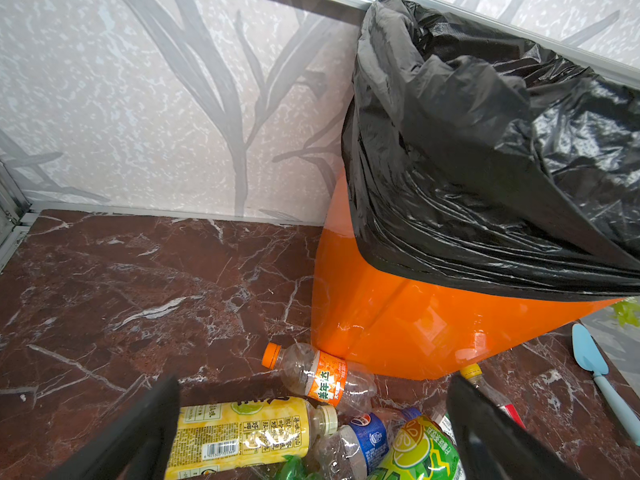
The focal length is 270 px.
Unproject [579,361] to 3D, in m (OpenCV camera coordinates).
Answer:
(0.514, 0.225, 0.550)

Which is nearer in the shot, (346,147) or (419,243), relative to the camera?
(419,243)

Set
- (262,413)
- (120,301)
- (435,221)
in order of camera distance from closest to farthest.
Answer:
1. (435,221)
2. (262,413)
3. (120,301)

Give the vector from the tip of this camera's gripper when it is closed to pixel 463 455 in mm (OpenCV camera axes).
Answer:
(48, 12, -8)

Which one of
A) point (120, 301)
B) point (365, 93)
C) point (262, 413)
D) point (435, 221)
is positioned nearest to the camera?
point (435, 221)

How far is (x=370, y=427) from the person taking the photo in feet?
1.137

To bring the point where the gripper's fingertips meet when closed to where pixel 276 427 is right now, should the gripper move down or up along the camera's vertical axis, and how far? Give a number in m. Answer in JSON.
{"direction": "down", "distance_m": 0.149}

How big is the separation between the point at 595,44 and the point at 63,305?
35.59 inches

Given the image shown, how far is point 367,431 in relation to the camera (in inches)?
13.43

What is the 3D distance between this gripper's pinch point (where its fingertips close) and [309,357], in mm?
290

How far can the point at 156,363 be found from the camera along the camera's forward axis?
36.5cm

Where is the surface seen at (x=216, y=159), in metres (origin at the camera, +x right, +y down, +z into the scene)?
(-0.190, -0.138, 0.487)

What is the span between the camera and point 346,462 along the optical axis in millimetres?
319

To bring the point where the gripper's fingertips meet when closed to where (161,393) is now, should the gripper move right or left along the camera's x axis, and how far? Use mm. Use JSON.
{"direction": "left", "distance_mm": 47}

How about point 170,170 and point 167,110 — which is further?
point 170,170

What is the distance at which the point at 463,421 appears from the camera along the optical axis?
3.35 inches

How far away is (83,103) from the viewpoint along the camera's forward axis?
388 millimetres

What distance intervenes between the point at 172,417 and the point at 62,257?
0.489m

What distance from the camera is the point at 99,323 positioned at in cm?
37.6

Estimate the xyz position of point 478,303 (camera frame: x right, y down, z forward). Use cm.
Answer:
(14.9, 5.6, 25.8)

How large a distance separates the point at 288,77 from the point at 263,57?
1.69 inches

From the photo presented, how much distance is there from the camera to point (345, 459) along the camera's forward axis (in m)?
0.321

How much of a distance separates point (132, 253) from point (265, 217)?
253mm

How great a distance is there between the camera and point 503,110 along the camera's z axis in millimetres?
119

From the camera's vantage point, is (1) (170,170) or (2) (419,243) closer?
(2) (419,243)

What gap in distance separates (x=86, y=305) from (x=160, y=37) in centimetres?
36.7

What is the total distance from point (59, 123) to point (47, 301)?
0.822 ft
